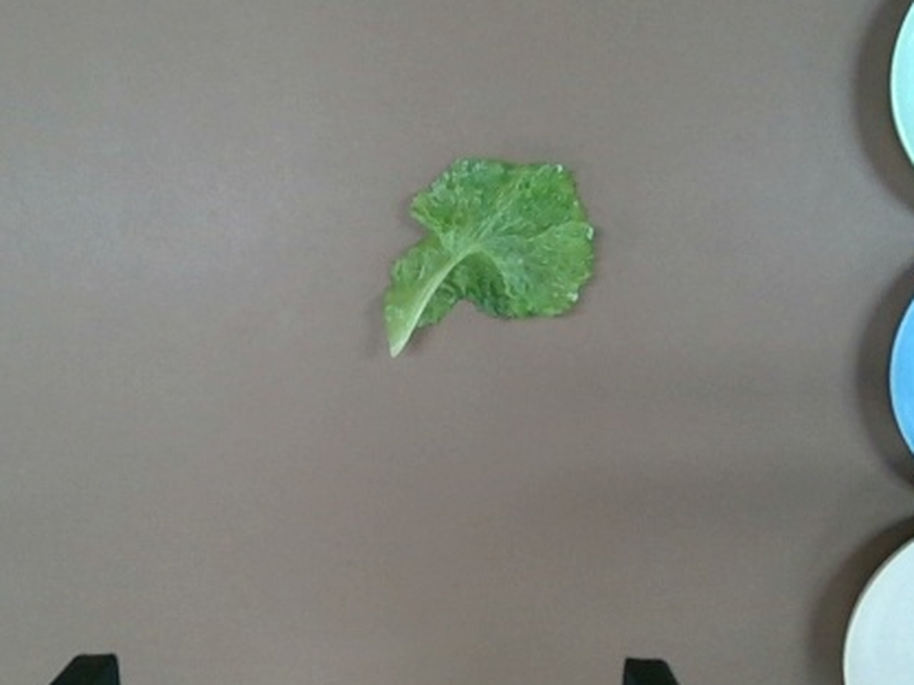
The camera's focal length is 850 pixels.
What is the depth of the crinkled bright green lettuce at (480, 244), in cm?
59.7
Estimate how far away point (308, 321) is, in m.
0.621
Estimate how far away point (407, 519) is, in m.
0.637
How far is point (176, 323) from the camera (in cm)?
62.4
